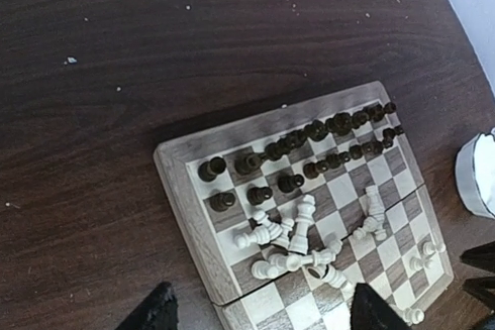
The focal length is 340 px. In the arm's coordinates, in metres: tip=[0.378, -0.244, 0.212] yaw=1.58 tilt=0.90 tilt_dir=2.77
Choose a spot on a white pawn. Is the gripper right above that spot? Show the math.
White pawn: pixel (298, 245)
Going straight down, the gripper lands at: (165, 268)
Error right in the picture ≈ 0.105 m
Error up in the picture ≈ 0.023 m
Picture right, in the arm's axes = (cos(yaw), sin(yaw)) = (cos(1.58), sin(1.58)) = (-0.009, 1.000)
Picture up, in the arm's axes = (-sin(yaw), cos(yaw)) = (-1.000, -0.009)
Move = error right · picture right + error up · picture up = 0.105 · (-0.009, 1.000) + 0.023 · (-1.000, -0.009) = (-0.024, 0.105) m
Target = tip + move = (0.378, -0.244) + (-0.024, 0.105) = (0.354, -0.139) m
Length of the move = √((-0.024)² + 0.105²) = 0.108 m
Lined up (within 0.02 m)? 0.108 ≥ 0.02, so no
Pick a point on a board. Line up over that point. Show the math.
Board: pixel (208, 230)
Going straight down, the gripper lands at: (165, 268)
Error right in the picture ≈ 0.029 m
Error up in the picture ≈ 0.035 m
Picture right, in the arm's axes = (cos(yaw), sin(yaw)) = (cos(1.58), sin(1.58)) = (-0.009, 1.000)
Picture up, in the arm's axes = (-sin(yaw), cos(yaw)) = (-1.000, -0.009)
Move = error right · picture right + error up · picture up = 0.029 · (-0.009, 1.000) + 0.035 · (-1.000, -0.009) = (-0.035, 0.029) m
Target = tip + move = (0.378, -0.244) + (-0.035, 0.029) = (0.343, -0.215) m
Length of the move = √((-0.035)² + 0.029²) = 0.045 m
Already lined up (within 0.02 m)? 0.045 ≥ 0.02, so no
